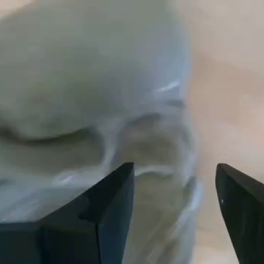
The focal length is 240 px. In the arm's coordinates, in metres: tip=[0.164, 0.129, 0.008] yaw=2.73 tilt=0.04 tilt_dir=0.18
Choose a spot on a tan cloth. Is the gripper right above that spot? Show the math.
Tan cloth: pixel (54, 95)
Spot straight below the gripper: (179, 158)
Offset right in the picture ~ -0.059 m
Offset up in the picture ~ 0.032 m
Picture right, in the arm's axes = (cos(yaw), sin(yaw)) = (cos(2.73), sin(2.73)) = (-0.916, 0.400)
Picture up, in the arm's axes = (-sin(yaw), cos(yaw)) = (-0.400, -0.916)
Move = offset right * picture right + offset up * picture up = -0.059 * (-0.916, 0.400) + 0.032 * (-0.400, -0.916) = (0.041, -0.053) m
New position = tip + move = (0.164, 0.129) + (0.041, -0.053) = (0.205, 0.076) m
Length of the move = sqrt(0.041**2 + (-0.053)**2) = 0.067 m
Lined up (within 0.02 m)? 0.067 >= 0.02, so no
